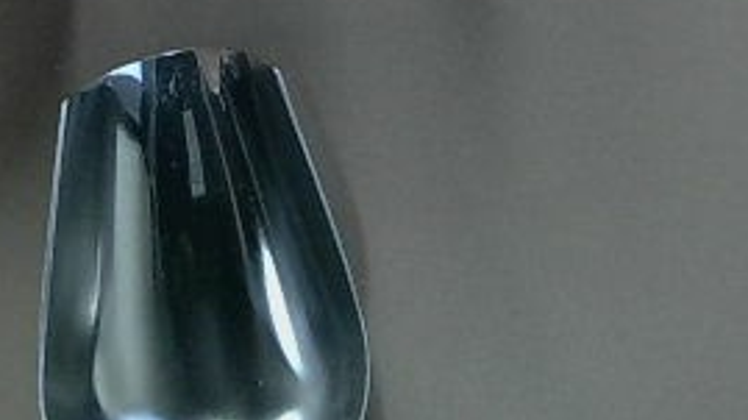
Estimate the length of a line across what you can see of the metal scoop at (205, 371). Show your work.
Actual size: about 9.6 cm
Edges: (43, 371), (368, 371)
Size in the image = 368 - 43 = 325 px
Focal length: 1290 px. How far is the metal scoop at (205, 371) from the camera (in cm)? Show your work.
Distance from the camera = focal length * actual size / size in the image = 1290 * 9.6 / 325 = 38.1 cm
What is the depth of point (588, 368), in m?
0.40
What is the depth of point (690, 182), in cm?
40.0
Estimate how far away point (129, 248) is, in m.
0.39
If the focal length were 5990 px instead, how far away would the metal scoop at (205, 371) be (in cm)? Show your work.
Distance from the camera = focal length * actual size / size in the image = 5990 * 9.6 / 325 = 176.9 cm
